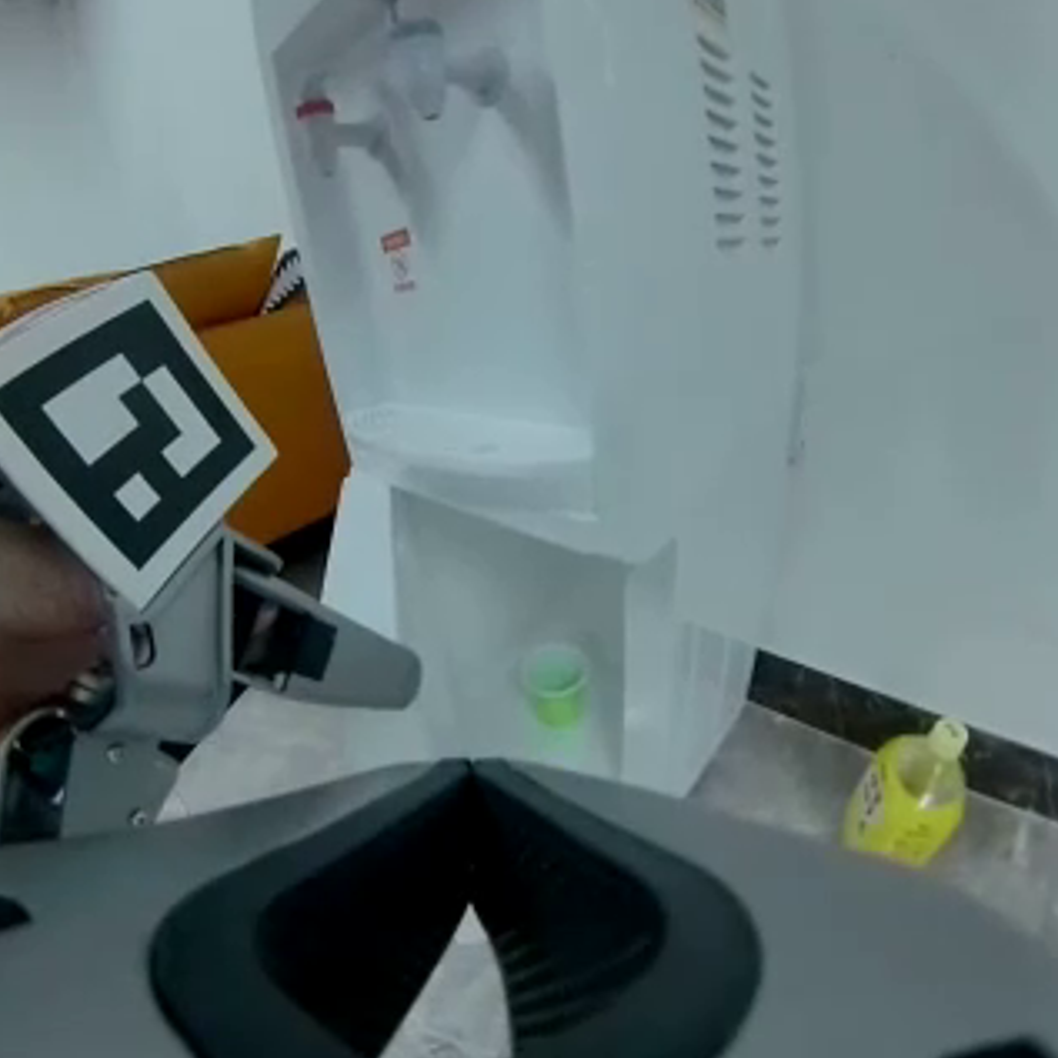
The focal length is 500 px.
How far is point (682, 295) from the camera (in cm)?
22.8
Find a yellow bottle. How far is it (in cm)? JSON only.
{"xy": [906, 806], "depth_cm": 31.2}
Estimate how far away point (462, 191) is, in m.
0.266
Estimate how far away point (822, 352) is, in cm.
37.7
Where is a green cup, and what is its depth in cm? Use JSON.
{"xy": [559, 669], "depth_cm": 53.4}
